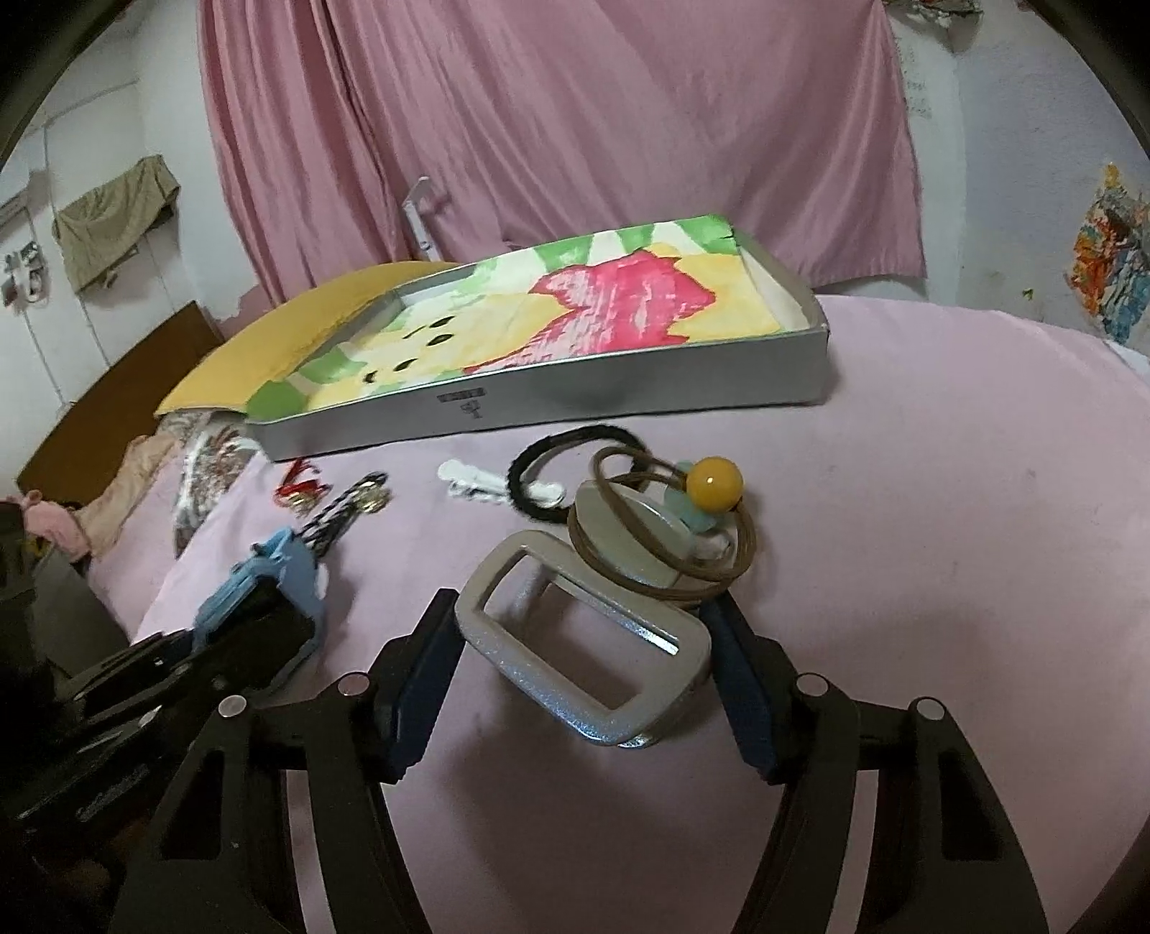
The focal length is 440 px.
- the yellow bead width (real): 1.7 cm.
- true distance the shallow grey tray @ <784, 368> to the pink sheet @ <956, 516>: 9.4 cm.
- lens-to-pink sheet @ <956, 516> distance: 12.0 cm.
